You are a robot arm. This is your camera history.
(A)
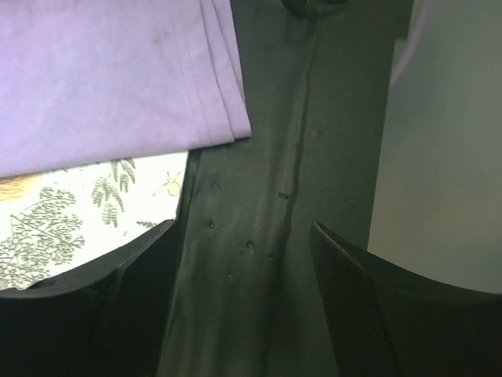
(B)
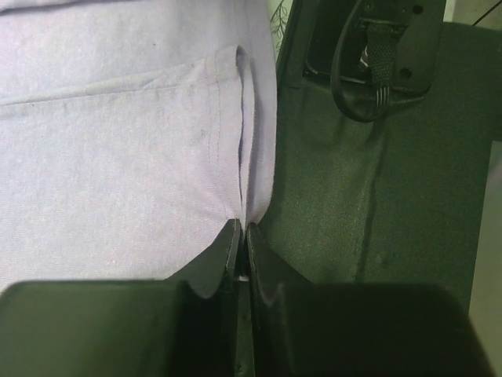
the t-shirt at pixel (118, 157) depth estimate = 18 cm
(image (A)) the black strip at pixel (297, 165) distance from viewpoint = 20 cm
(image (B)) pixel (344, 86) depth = 17 cm
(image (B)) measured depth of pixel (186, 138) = 18 cm
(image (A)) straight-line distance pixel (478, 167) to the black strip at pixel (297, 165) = 13 cm
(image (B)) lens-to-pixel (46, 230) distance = 17 cm
